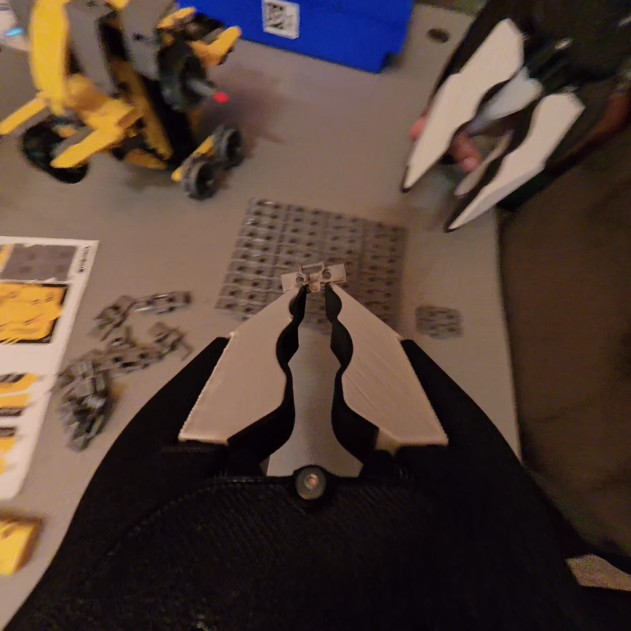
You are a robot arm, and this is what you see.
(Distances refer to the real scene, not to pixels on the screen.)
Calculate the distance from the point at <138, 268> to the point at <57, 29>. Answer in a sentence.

The 3D distance between the point at <138, 268> and the point at <57, 29> comes to 0.147 meters.

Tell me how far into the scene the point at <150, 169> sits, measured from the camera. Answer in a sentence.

In camera coordinates, the point at <150, 169> has a depth of 0.265 meters.

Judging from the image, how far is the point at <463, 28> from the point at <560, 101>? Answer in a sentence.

Between the point at <463, 28> and the point at <560, 101>, the distance is 0.414 meters.

